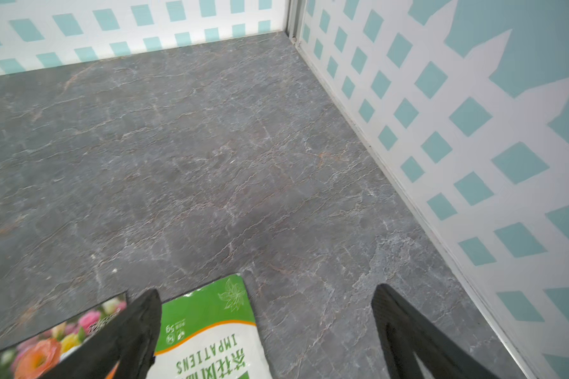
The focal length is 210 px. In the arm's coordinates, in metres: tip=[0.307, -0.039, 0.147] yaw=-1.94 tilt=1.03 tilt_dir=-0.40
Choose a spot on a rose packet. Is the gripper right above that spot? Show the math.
Rose packet: at (47, 347)
Where the gripper would land: (259, 319)
Error right in the image ≈ -0.190 m
Error up in the image ≈ -0.022 m
Image right, in the arm's axes = (cos(yaw), sin(yaw)) = (cos(-1.94), sin(-1.94)) = (-0.361, -0.933)
Image up, in the arm's axes = (-sin(yaw), cos(yaw)) = (0.933, -0.361)
Move = error right * image right + error up * image up = -0.190 * (-0.361, -0.933) + (-0.022) * (0.933, -0.361) = (0.048, 0.185) m
Goal = tip + move = (0.307, -0.039) + (0.048, 0.185) = (0.355, 0.146) m
Length of the move = sqrt(0.048^2 + 0.185^2) = 0.191 m
Lined up (within 0.02 m)? 0.191 >= 0.02, so no
